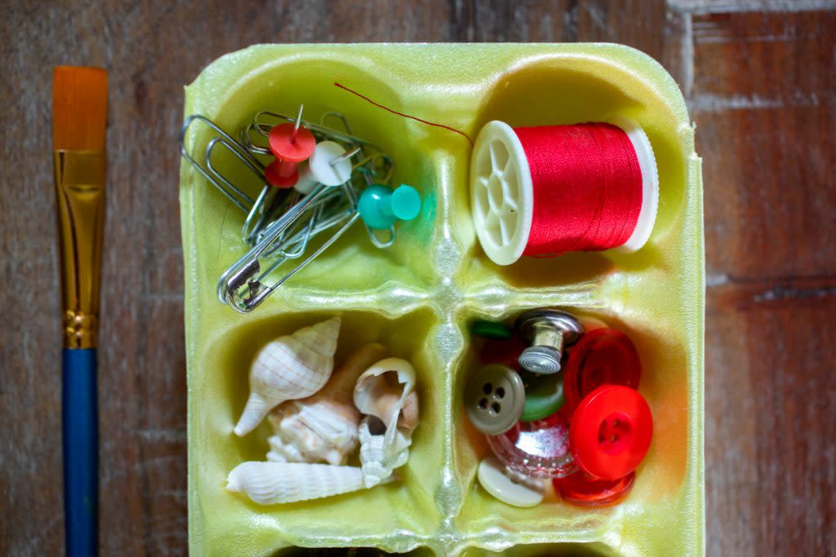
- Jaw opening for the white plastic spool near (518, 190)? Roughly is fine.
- 3 centimetres.
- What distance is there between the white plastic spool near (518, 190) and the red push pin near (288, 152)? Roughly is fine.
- 5 centimetres.
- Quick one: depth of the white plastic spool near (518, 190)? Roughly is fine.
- 23 centimetres.
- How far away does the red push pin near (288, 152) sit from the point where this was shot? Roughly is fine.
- 24 centimetres.
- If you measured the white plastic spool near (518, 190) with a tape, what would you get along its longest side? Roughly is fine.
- 4 centimetres.
